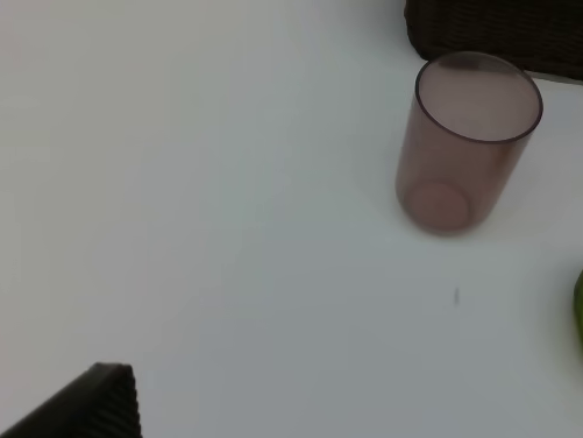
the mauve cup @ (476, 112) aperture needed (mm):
63
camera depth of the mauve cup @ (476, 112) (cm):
41
